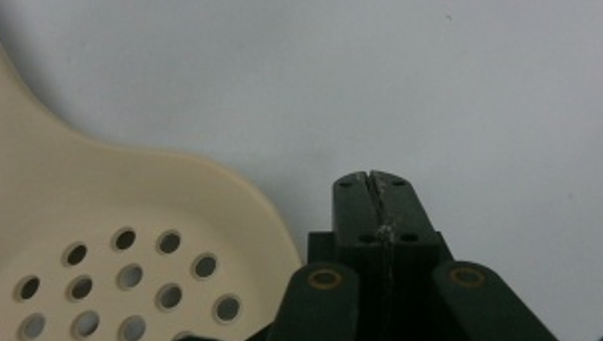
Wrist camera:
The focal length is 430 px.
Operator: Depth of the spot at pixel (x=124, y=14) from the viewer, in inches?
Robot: 5.5 inches
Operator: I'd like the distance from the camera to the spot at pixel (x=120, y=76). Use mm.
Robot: 138 millimetres
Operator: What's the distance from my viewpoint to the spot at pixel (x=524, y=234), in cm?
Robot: 13.8 centimetres
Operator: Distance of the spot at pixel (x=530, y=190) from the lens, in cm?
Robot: 13.9 centimetres
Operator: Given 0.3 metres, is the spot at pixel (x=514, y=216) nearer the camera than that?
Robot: yes
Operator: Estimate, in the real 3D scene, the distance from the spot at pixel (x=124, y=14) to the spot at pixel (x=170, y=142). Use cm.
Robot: 4.3 centimetres
